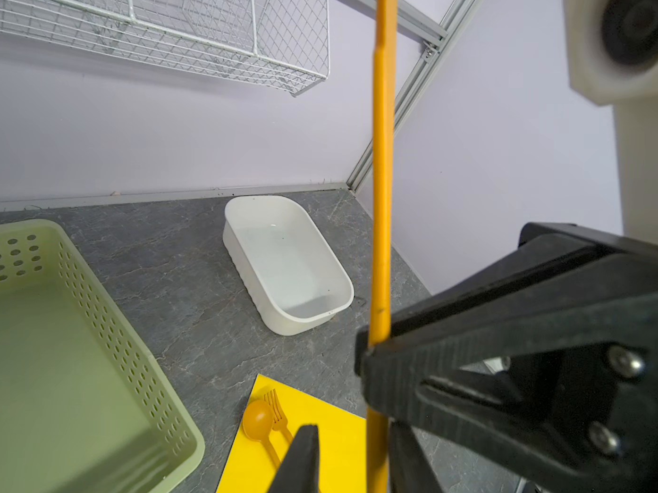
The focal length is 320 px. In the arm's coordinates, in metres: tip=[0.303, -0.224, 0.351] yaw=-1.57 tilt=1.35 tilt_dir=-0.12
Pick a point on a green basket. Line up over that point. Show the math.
Green basket: at (45, 433)
Spot straight below the gripper: (345, 445)
Gap right in the picture ≈ -0.149 m
Gap up in the picture ≈ 0.092 m
Picture right, in the arm's axes = (cos(yaw), sin(yaw)) = (cos(-1.57), sin(-1.57)) = (0.001, -1.000)
Picture up, in the arm's axes = (-sin(yaw), cos(yaw)) = (1.000, 0.001)
Move = gap right · picture right + gap up · picture up = -0.149 · (0.001, -1.000) + 0.092 · (1.000, 0.001) = (0.092, 0.149) m
New position = tip + move = (0.303, -0.224) + (0.092, 0.149) = (0.395, -0.075) m
Distance to move = √(0.092² + 0.149²) = 0.175 m
Lined up already (within 0.02 m)? 0.175 ≥ 0.02, so no
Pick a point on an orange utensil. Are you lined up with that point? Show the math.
Orange utensil: at (281, 421)
Spot straight below the gripper: (345, 445)
Gap right in the picture ≈ 0.079 m (as if seen from straight overhead; perspective puts the point's pixel left of the landing spot)
Gap up in the picture ≈ 0.149 m
Picture right, in the arm's axes = (cos(yaw), sin(yaw)) = (cos(-1.57), sin(-1.57)) = (0.001, -1.000)
Picture up, in the arm's axes = (-sin(yaw), cos(yaw)) = (1.000, 0.001)
Move = gap right · picture right + gap up · picture up = 0.079 · (0.001, -1.000) + 0.149 · (1.000, 0.001) = (0.149, -0.079) m
New position = tip + move = (0.303, -0.224) + (0.149, -0.079) = (0.452, -0.303) m
Distance to move = √(0.149² + (-0.079)²) = 0.169 m
Lined up (within 0.02 m)? 0.169 ≥ 0.02, so no
